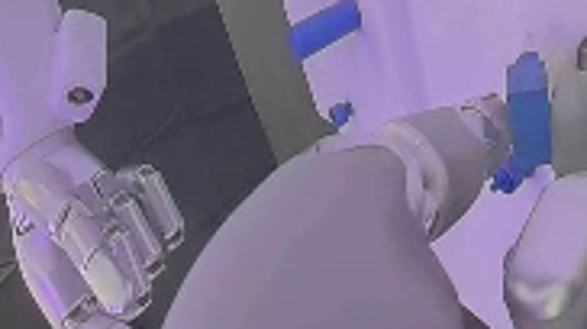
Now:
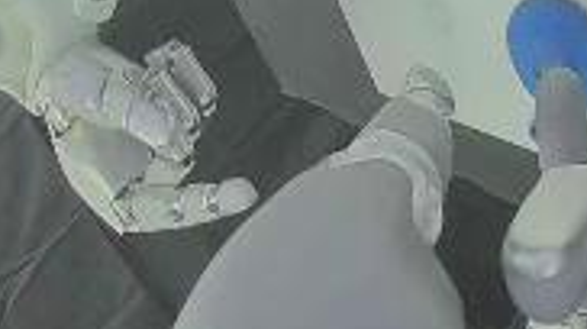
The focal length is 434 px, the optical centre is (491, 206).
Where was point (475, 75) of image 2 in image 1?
[467, 271]
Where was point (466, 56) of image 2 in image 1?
[459, 251]
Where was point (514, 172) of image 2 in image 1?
out of view
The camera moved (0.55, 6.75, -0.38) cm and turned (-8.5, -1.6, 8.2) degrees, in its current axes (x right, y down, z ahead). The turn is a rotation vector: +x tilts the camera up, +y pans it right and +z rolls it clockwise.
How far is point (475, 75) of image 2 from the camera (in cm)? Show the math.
Same point in image 1: (467, 271)
Lens distortion: too large to triangulate
Depth ≈ 30.2 cm
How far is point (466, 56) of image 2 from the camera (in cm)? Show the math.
Same point in image 1: (459, 251)
Lens distortion: too large to triangulate
Depth ≈ 29.7 cm
